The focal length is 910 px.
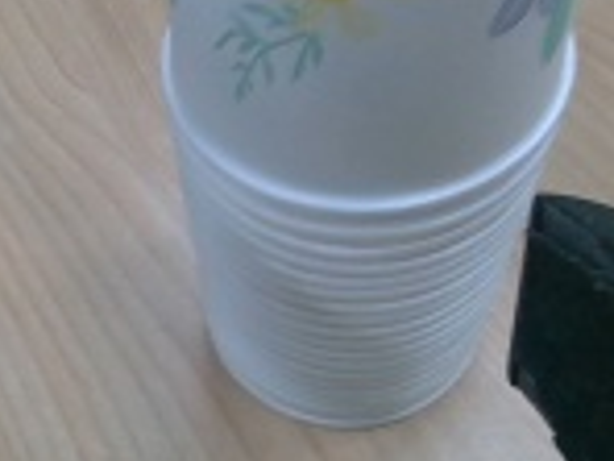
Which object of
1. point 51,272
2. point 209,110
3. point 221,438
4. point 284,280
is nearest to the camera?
point 209,110

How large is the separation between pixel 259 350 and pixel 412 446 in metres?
0.05

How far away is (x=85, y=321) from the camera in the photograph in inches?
9.78

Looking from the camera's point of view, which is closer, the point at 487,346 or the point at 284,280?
the point at 284,280

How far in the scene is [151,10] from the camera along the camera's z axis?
12.24 inches

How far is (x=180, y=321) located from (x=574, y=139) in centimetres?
12.8

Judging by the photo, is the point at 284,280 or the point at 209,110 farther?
the point at 284,280

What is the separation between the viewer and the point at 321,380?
0.692ft

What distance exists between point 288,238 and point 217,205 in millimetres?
15

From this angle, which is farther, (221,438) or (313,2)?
(221,438)

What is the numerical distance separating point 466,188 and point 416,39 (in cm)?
3.6

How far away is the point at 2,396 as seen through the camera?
23.6 cm

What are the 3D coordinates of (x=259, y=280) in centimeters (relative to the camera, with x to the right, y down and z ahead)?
(-1.0, 1.0, 17.7)

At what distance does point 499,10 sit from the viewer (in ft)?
0.41

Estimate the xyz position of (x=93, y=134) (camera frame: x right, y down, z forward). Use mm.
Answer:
(-69, -31, 283)

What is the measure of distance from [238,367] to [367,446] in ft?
0.12

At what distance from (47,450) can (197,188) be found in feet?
0.33

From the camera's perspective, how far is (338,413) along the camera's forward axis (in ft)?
0.74

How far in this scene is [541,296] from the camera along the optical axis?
3.91 inches

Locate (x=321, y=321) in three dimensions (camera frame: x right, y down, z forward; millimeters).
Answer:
(2, 18, 184)

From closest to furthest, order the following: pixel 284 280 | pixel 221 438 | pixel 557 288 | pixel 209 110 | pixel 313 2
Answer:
pixel 557 288 < pixel 313 2 < pixel 209 110 < pixel 284 280 < pixel 221 438

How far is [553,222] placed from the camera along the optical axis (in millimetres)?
98

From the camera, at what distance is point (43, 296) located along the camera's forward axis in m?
0.25
